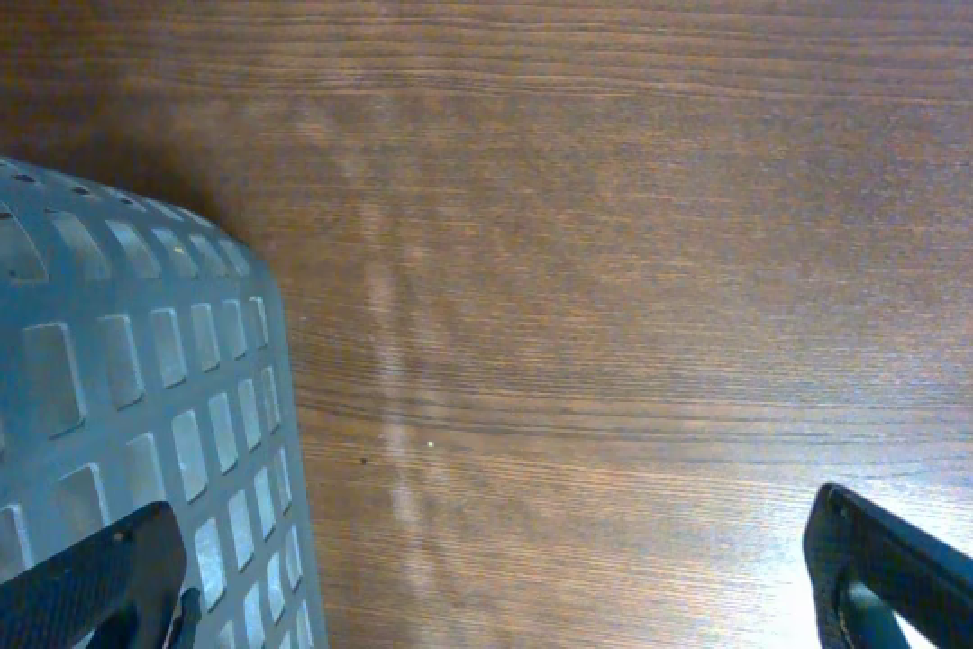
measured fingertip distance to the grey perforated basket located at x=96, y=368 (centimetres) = 11.7
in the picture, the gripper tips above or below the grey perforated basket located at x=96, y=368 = below
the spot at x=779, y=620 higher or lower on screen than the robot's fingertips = lower
